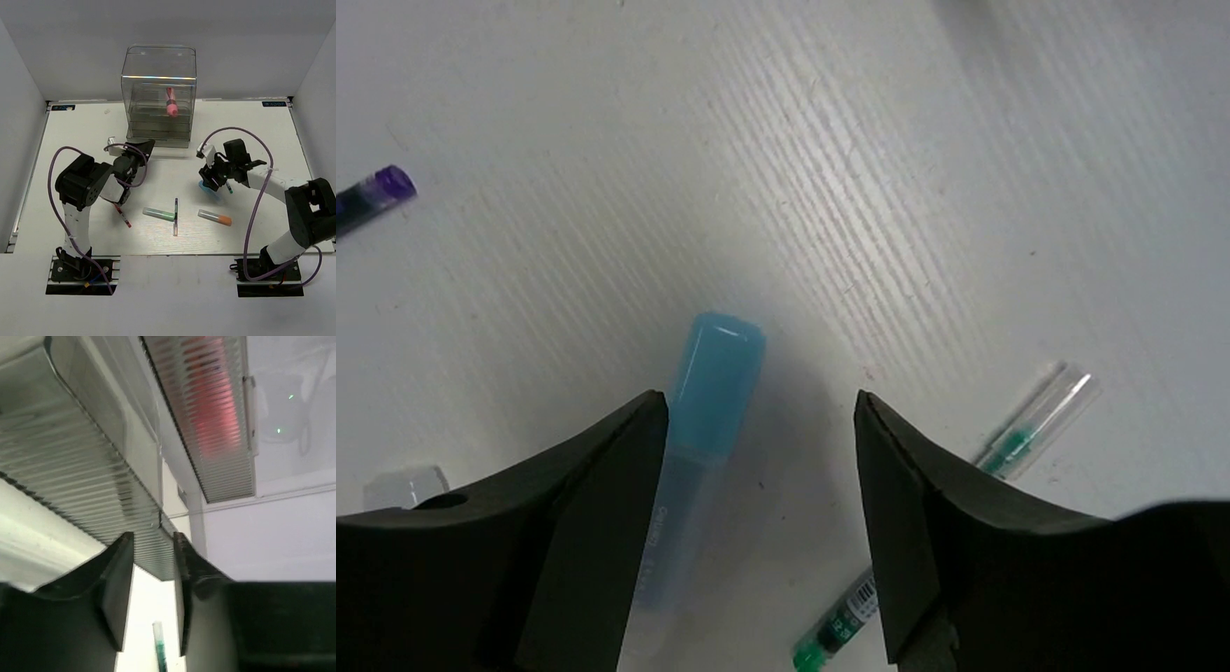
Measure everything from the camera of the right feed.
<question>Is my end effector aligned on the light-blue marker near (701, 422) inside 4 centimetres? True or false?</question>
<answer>True</answer>
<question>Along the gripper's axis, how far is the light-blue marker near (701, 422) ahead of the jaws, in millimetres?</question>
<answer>Approx. 6 millimetres</answer>
